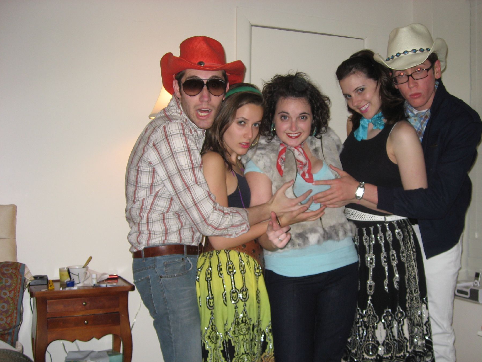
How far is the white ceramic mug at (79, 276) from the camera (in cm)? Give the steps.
Edges: (67, 267), (88, 267)
Actual size ≈ 11.7 cm
Size in pixels = 88 − 67 = 21 px
Focal length ≈ 400 px
Depth = focal length × actual size / size in pixels = 400 × 11.7 / 21 = 222.9 cm
